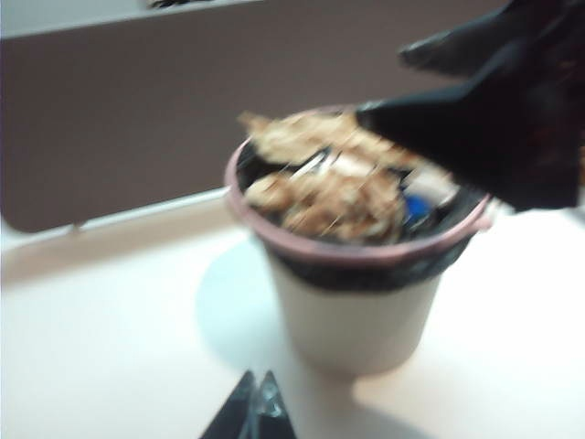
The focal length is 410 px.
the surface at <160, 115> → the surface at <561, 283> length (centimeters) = 65.6
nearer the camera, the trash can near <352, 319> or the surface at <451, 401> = trash can near <352, 319>
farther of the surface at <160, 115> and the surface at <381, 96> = surface at <381, 96>
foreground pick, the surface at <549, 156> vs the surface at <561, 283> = surface at <549, 156>
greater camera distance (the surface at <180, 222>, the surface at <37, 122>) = surface at <180, 222>
